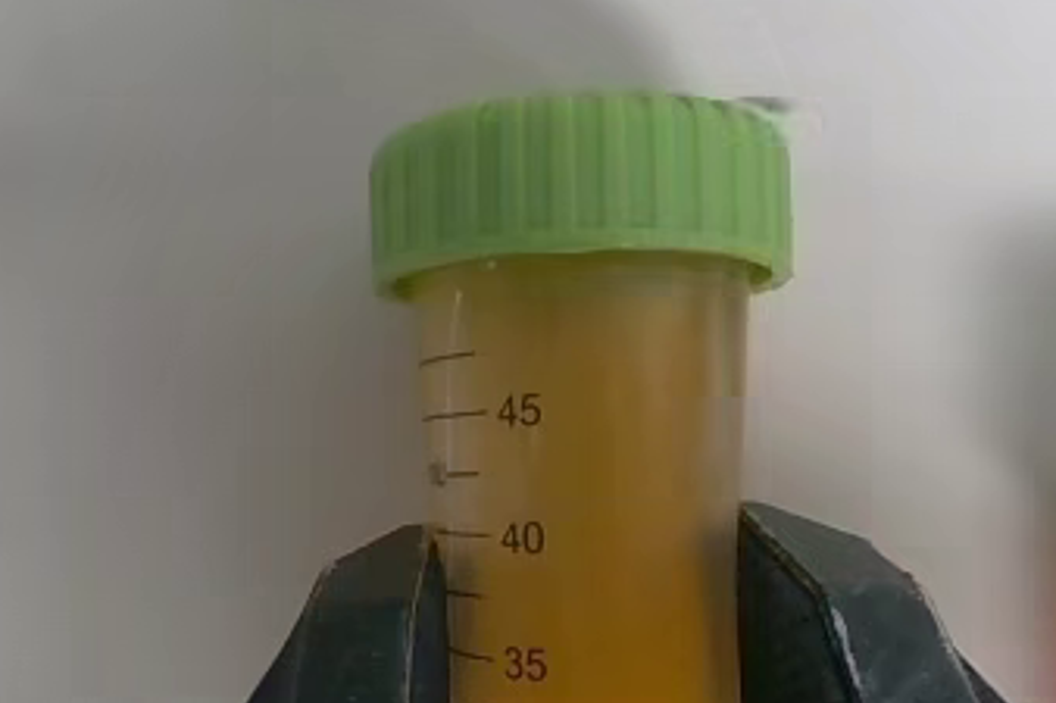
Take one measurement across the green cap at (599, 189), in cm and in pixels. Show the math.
Actual size ≈ 3.1 cm
Edges: (372, 193), (787, 187)
Apparent size = √((787 - 372)² + (193 - 187)²) = 415 px
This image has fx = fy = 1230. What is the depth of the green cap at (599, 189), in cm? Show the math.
Depth = focal length × actual size / apparent size = 1230 × 3.1 / 415 = 9.2 cm
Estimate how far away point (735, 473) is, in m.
0.095
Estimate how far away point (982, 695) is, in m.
0.071
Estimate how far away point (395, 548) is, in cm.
9.5
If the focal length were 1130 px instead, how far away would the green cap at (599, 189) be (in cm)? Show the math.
Depth = focal length × actual size / apparent size = 1130 × 3.1 / 415 = 8.4 cm
